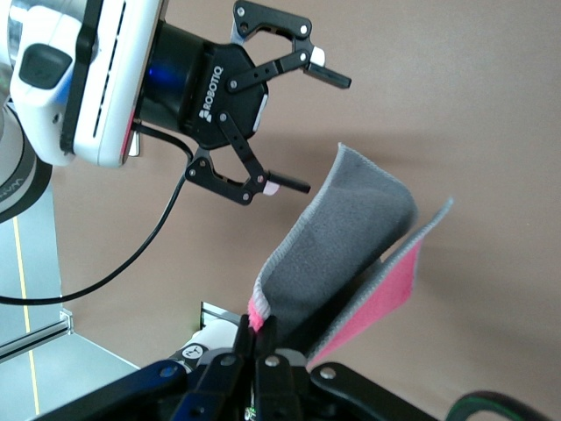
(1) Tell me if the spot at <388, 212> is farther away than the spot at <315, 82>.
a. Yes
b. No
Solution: b
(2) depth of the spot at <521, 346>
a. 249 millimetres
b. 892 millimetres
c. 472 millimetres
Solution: c
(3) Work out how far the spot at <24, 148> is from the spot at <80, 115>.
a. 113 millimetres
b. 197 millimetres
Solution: a
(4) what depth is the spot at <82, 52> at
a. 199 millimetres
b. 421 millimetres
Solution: a
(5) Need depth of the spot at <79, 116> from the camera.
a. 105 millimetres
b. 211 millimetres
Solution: b
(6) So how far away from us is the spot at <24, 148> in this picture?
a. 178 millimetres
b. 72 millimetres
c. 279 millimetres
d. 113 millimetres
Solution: c
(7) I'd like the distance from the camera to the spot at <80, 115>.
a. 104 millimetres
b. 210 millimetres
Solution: b
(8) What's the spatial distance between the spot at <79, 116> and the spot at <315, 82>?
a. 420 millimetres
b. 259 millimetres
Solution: a
